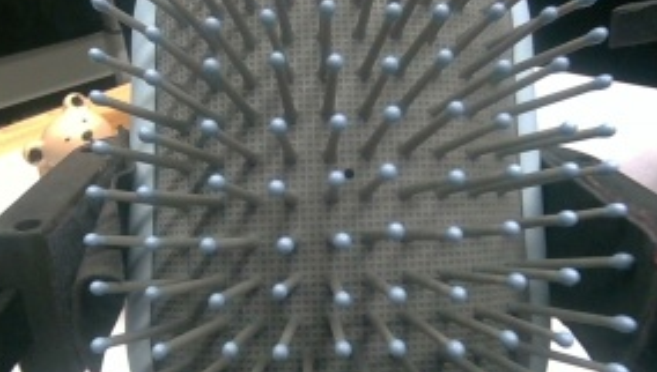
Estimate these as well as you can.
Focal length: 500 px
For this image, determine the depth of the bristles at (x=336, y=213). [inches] about 3.6 in
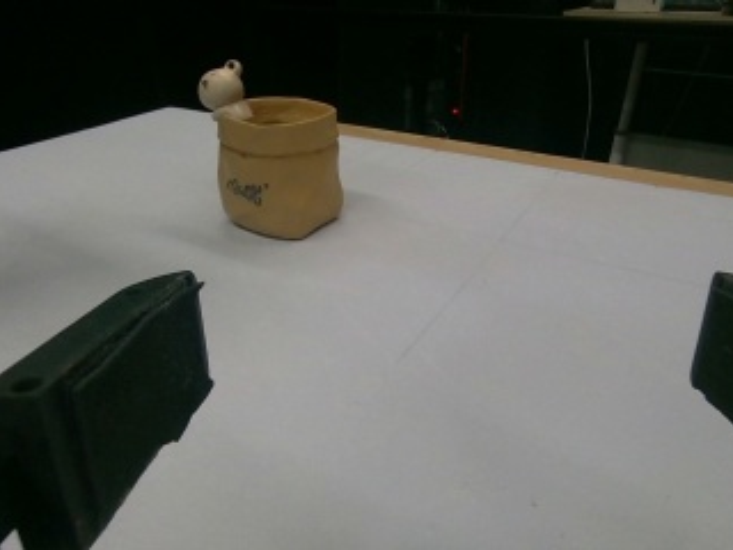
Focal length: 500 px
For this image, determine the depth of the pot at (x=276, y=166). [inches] about 12.2 in
